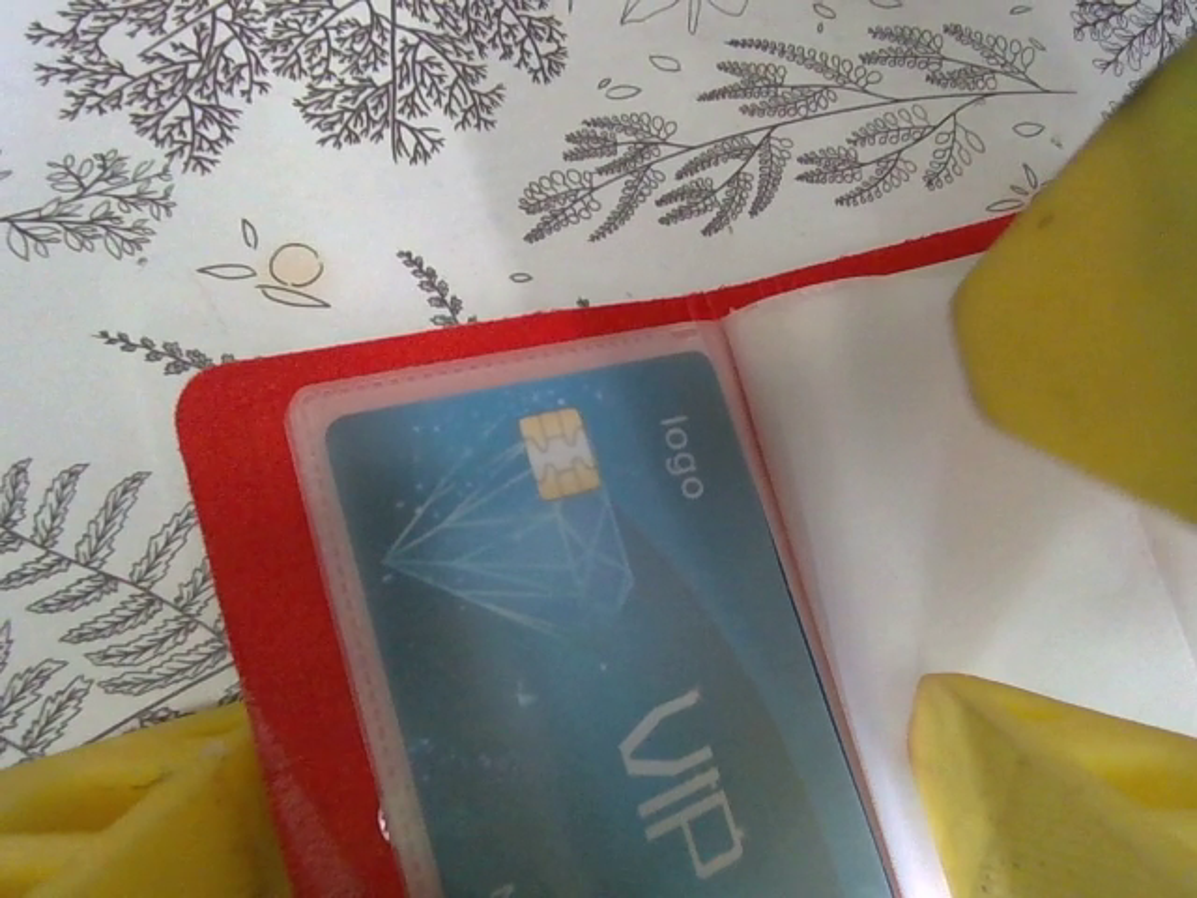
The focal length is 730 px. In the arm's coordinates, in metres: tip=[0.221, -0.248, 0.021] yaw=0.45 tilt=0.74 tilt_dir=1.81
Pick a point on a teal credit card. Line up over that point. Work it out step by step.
Teal credit card: pixel (605, 687)
Where the gripper would land: (618, 716)
Gap right in the image ≈ -0.004 m
Gap up in the image ≈ 0.004 m
Image right, in the arm's axes = (cos(yaw), sin(yaw)) = (cos(0.45), sin(0.45)) = (0.900, 0.435)
Image up, in the arm's axes = (-sin(yaw), cos(yaw)) = (-0.435, 0.900)
Move = gap right · image right + gap up · image up = -0.004 · (0.900, 0.435) + 0.004 · (-0.435, 0.900) = (-0.005, 0.002) m
Target = tip + move = (0.221, -0.248) + (-0.005, 0.002) = (0.216, -0.246) m
Distance to move = √((-0.005)² + 0.002²) = 0.005 m
Lined up already (within 0.02 m)? 0.005 < 0.02, so yes
